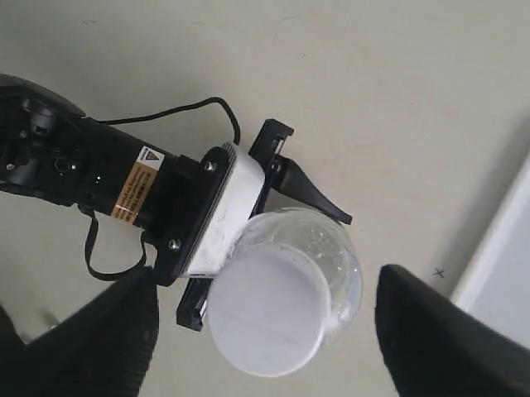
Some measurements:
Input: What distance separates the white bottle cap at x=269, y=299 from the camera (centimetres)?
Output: About 13 cm.
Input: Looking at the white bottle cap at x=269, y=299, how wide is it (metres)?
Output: About 0.04 m.
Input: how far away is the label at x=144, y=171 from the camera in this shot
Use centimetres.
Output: About 27 cm.
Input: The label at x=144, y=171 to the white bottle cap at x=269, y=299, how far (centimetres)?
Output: About 17 cm.
